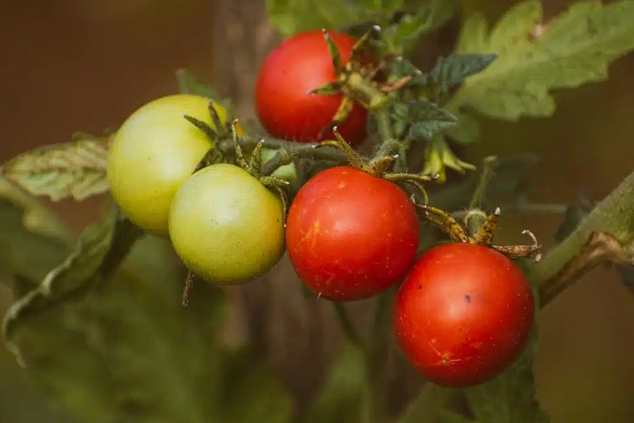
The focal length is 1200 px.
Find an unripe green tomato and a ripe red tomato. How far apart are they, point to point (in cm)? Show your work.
Unripe green tomato: pixel (156, 157), depth: about 25.2 cm
Ripe red tomato: pixel (462, 314), depth: about 23.9 cm
Gap in the image plane: about 7.0 cm
Depth gap = 25.2 - 23.9 = 1.3 cm
Total distance = sqrt(gap in the image plane^2 + depth gap^2) = sqrt(7.0^2 + 1.3^2) = 7.1 cm
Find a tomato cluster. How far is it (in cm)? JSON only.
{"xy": [319, 218], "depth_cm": 23.6}
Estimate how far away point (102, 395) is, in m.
0.347
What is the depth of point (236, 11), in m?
0.364
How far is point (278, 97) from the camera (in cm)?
27.2
